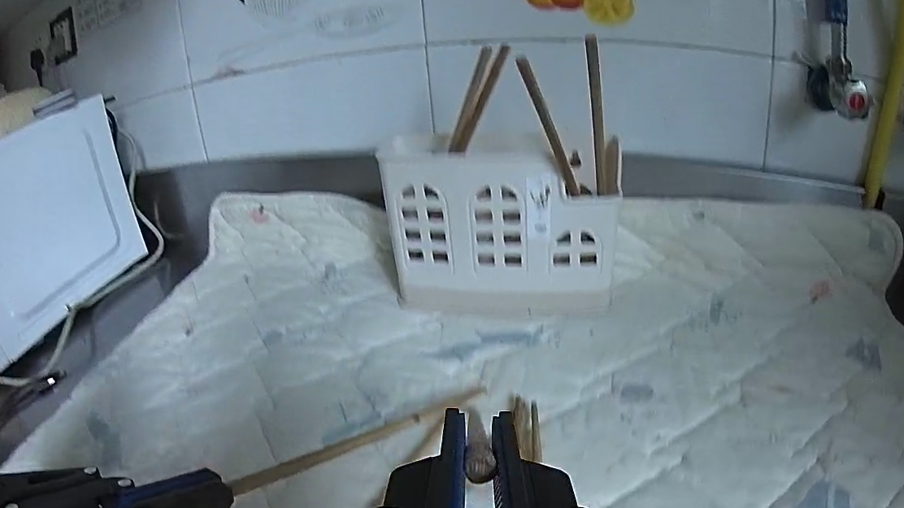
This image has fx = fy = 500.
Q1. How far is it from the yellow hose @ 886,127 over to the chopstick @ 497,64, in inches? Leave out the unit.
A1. 14.8

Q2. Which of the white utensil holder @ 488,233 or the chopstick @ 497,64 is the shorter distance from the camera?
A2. chopstick

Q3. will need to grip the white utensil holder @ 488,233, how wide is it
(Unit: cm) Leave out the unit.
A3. 18.8

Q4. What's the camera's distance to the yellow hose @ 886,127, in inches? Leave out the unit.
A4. 13.0

